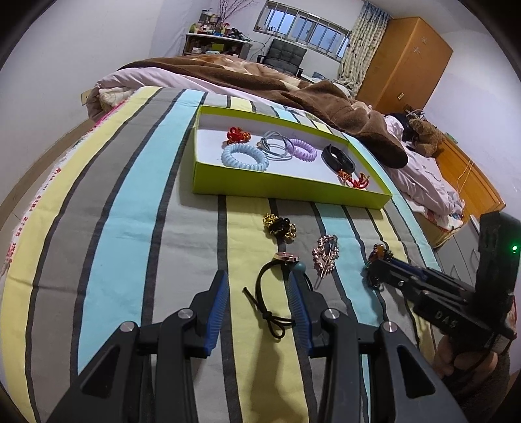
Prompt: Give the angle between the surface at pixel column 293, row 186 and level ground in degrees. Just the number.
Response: 87

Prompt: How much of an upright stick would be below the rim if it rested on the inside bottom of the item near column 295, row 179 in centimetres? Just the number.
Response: 3

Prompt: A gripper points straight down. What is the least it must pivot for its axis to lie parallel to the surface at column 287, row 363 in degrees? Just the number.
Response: 90

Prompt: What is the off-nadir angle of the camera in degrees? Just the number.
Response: 46

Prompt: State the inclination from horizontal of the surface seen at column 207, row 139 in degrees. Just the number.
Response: 1

